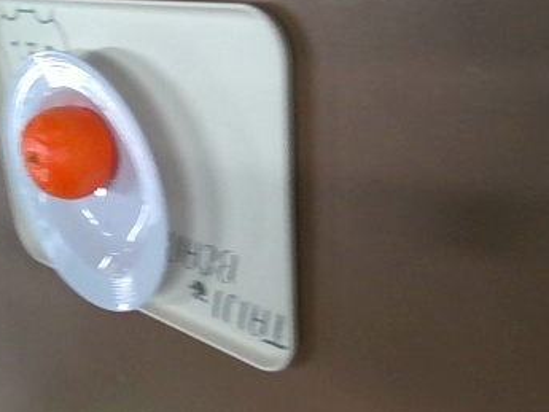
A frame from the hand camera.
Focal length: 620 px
The picture puts pixel (513, 158) at a depth of 30.4 centimetres.
From the viewpoint of this photo, pixel (210, 309) is 51.1 centimetres away.
Of pixel (34, 272) and pixel (540, 169), the more distant from the viewpoint is pixel (34, 272).
Between pixel (64, 301) and pixel (354, 390), the greater distance from the camera belongs to pixel (64, 301).
